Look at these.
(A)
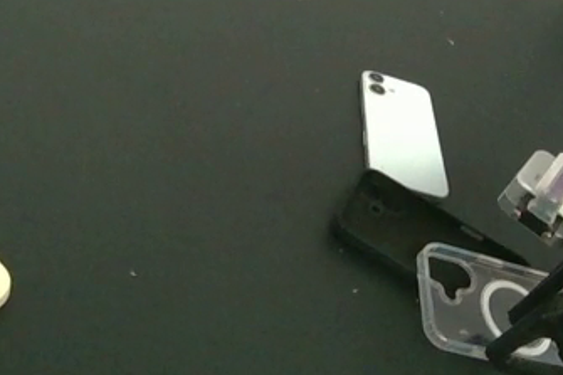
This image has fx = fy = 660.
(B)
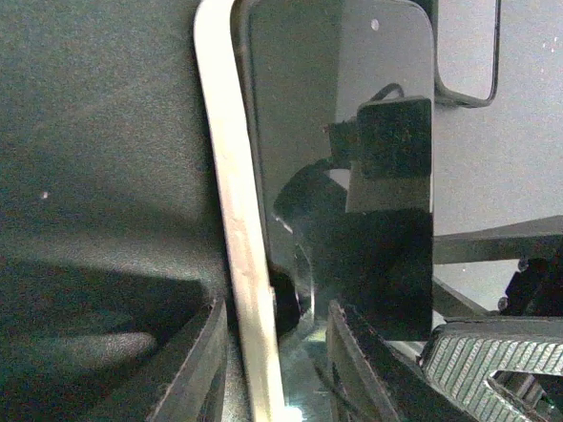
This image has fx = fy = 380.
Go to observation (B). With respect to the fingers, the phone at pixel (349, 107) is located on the right.
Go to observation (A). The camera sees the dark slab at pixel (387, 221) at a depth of 19.4 inches.
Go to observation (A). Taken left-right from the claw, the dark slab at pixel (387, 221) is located 3.2 inches to the right.
